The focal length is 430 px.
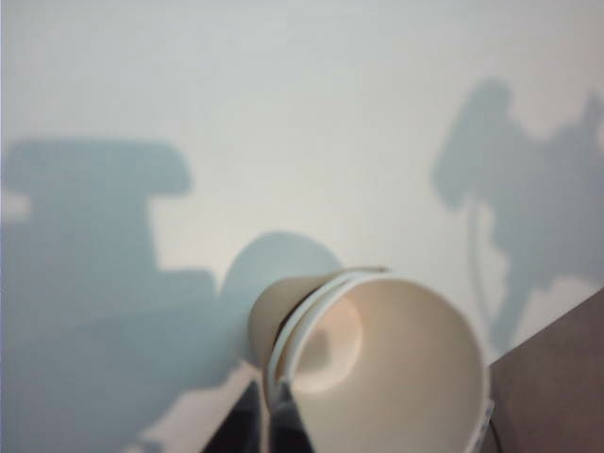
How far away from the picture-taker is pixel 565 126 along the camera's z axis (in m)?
0.32

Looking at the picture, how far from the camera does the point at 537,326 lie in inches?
12.08

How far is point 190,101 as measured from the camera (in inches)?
9.07

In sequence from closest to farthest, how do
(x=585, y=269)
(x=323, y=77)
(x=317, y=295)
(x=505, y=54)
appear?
(x=317, y=295)
(x=323, y=77)
(x=505, y=54)
(x=585, y=269)

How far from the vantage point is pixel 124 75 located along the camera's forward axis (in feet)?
0.72

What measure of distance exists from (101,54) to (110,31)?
0.042 ft

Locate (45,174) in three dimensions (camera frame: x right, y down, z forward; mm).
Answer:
(-128, -26, 209)

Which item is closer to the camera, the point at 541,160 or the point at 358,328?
the point at 358,328

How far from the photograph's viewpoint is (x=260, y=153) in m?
0.24

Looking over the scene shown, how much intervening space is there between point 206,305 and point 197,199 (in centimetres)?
5.8

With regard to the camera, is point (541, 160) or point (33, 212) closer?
point (33, 212)

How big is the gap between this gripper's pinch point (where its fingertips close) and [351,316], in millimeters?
142

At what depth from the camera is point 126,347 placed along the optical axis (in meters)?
0.22

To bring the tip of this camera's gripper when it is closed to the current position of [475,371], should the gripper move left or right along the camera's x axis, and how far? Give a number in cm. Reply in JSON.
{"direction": "right", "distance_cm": 6.7}

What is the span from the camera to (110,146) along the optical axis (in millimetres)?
218

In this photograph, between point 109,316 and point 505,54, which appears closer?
point 109,316

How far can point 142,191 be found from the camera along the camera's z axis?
0.731 feet

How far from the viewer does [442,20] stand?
0.28 metres

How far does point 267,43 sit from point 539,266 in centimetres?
23.9

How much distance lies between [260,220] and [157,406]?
4.40 inches

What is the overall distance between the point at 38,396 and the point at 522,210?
0.31 m

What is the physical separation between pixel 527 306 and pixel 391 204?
0.421ft

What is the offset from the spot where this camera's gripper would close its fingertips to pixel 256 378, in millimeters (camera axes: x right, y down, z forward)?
(-21, 47, 145)

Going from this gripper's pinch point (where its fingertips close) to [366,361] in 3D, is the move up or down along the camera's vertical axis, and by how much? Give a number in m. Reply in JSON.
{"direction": "down", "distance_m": 0.030}

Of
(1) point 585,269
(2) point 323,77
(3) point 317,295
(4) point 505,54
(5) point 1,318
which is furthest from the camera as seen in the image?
(1) point 585,269

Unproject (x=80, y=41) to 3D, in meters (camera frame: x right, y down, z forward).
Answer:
(-0.114, -0.093, 0.213)

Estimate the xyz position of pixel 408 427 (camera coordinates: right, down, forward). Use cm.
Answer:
(3.9, 7.8, 16.9)
